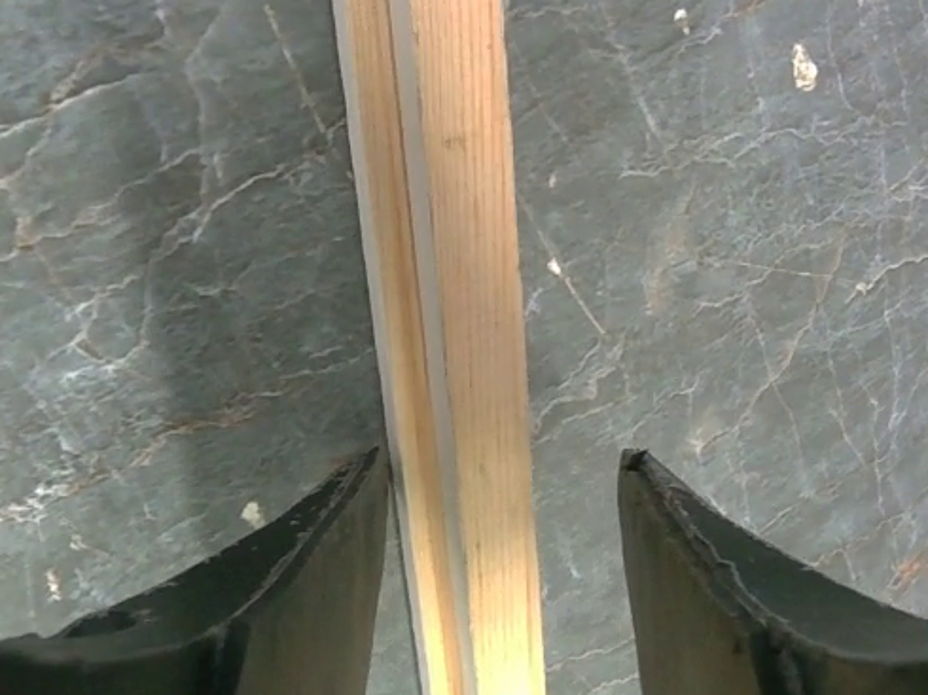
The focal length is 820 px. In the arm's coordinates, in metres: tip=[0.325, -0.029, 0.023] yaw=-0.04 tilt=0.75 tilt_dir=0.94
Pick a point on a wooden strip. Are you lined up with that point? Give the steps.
Wooden strip: pixel (423, 63)
Spot straight below the gripper: (500, 468)
Offset right in the picture ≈ -0.013 m
Offset up in the picture ≈ 0.069 m
Picture right, in the arm's axes = (cos(yaw), sin(yaw)) = (cos(-0.04), sin(-0.04)) = (0.999, -0.040)
Picture up, in the arm's axes = (-sin(yaw), cos(yaw)) = (0.040, 0.999)
Move = offset right × picture right + offset up × picture up = -0.013 × (0.999, -0.040) + 0.069 × (0.040, 0.999) = (-0.010, 0.069) m
Target = tip + move = (0.325, -0.029) + (-0.010, 0.069) = (0.315, 0.040) m
Distance to move = √((-0.010)² + 0.069²) = 0.070 m
Lined up (within 0.02 m)? 0.070 ≥ 0.02, so no
